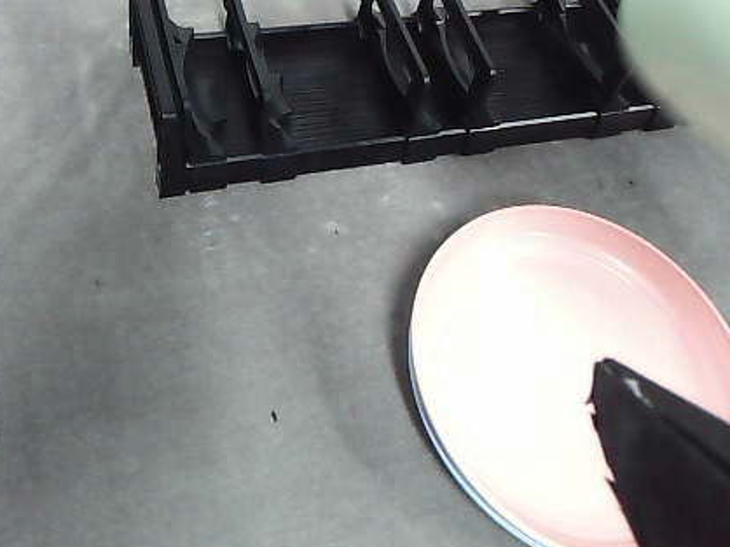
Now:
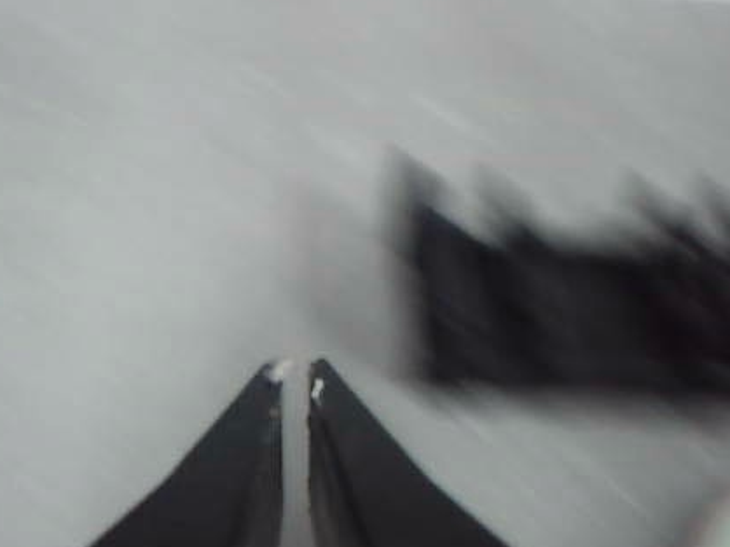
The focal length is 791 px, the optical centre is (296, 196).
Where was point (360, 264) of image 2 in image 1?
[101, 84]
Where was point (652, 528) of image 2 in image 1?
[392, 270]
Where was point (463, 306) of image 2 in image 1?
[209, 108]
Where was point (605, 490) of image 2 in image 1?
[351, 247]
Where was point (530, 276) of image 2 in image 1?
[269, 69]
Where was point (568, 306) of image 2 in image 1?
[307, 91]
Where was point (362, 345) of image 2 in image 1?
[114, 163]
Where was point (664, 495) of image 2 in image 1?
[400, 240]
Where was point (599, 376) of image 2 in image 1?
[337, 150]
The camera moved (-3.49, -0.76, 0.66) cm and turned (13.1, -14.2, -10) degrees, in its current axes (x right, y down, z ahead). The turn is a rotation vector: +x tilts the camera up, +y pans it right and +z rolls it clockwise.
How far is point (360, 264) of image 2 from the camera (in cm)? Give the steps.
Same point in image 1: (101, 84)
Lens distortion: small
Without the rotation = (101, 84) rotated by (-13.1, 14.2, 10) degrees = (307, 252)
Disparity in x = 307 - 360 = -53 px
Pixels from centre = 307 - 296 = 11 px
Depth = (focal length × move right - pixels from centre × move ahead) / disparity = (791 × (-3.49) - 11 × 0.66) / (-53) = (-2760.59 - 7.26) / (-53) = -2767.85 / (-53) = 52.2 cm
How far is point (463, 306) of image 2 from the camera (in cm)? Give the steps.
Same point in image 1: (209, 108)
Lens distortion: small
Without the rotation = (209, 108) rotated by (-13.1, 14.2, 10) degrees = (407, 293)
Disparity in x = 407 - 463 = -56 px
Pixels from centre = 407 - 296 = 111 px
Depth = (focal length × move right - pixels from centre × move ahead) / disparity = (791 × (-3.49) - 111 × 0.66) / (-56) = (-2760.59 - 73.26) / (-56) = -2833.85 / (-56) = 50.6 cm
